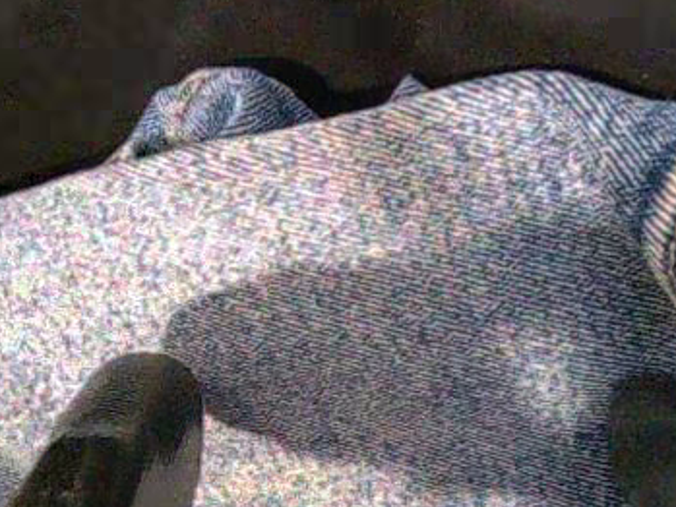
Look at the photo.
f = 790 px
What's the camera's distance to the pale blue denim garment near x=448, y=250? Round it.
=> I'd estimate 10 cm.
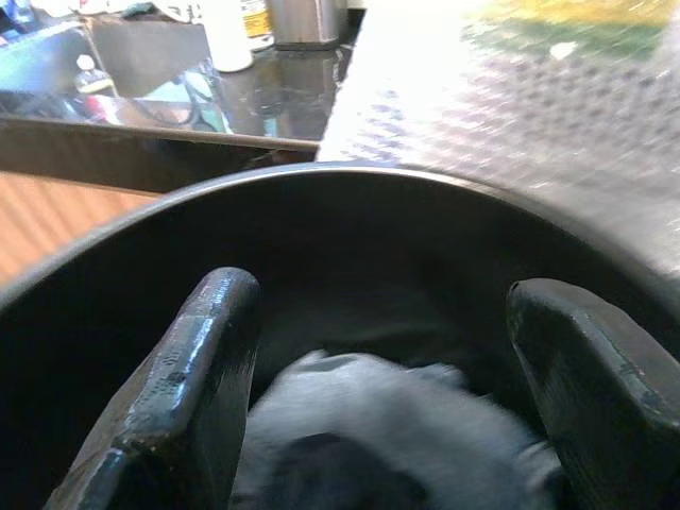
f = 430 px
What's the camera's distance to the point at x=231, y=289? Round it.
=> I'd estimate 9 cm.
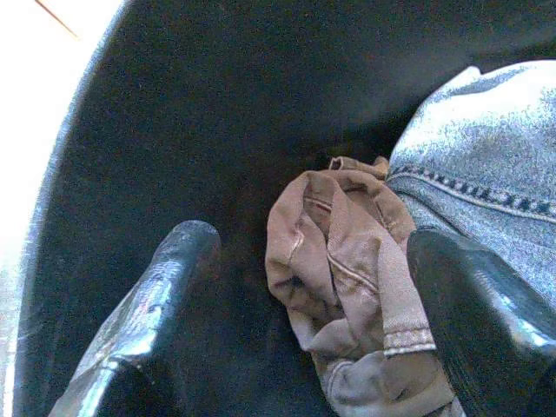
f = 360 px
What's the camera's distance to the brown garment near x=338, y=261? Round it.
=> I'd estimate 16 cm.
